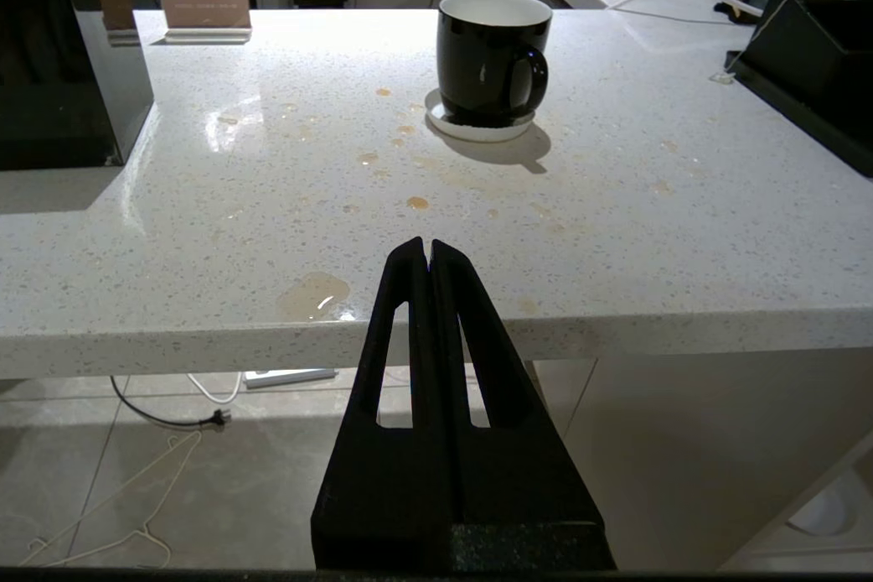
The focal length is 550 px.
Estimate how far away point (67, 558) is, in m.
1.03
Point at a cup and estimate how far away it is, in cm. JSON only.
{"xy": [493, 23], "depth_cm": 44.5}
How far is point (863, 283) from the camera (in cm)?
35.0
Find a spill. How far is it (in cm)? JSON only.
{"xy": [317, 293], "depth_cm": 33.5}
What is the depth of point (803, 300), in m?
0.34
